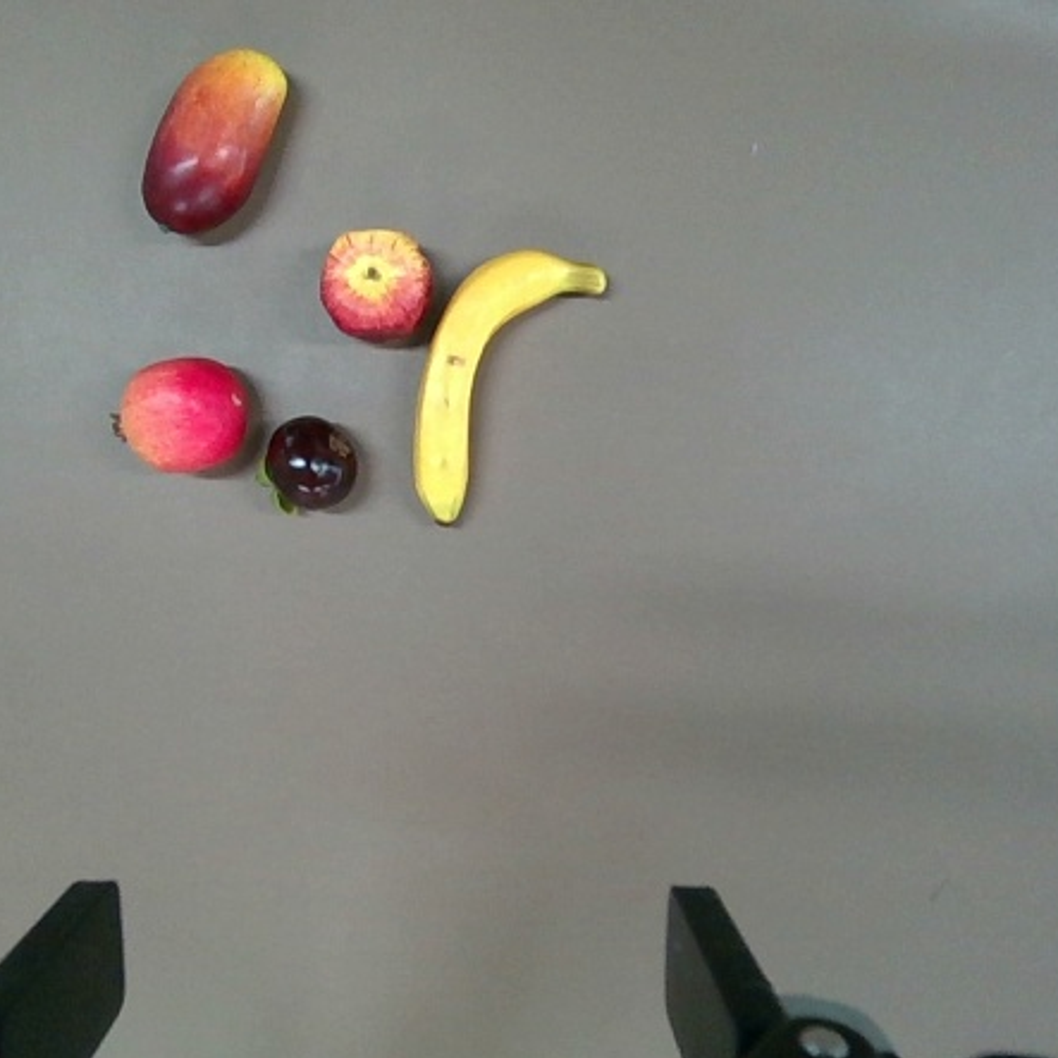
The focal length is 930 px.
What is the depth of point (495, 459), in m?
0.630
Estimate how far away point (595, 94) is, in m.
0.593
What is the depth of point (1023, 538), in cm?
61.8
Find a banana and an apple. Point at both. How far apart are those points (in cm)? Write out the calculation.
Banana: pixel (509, 285), depth ≈ 58.0 cm
Apple: pixel (378, 275), depth ≈ 55.7 cm
Difference in the image plane ≈ 8.1 cm
Depth difference = 58.0 − 55.7 = 2.3 cm
Straight-line distance = √(difference in the image plane² + depth difference²) = √(8.1² + 2.3²) = 8.4 cm
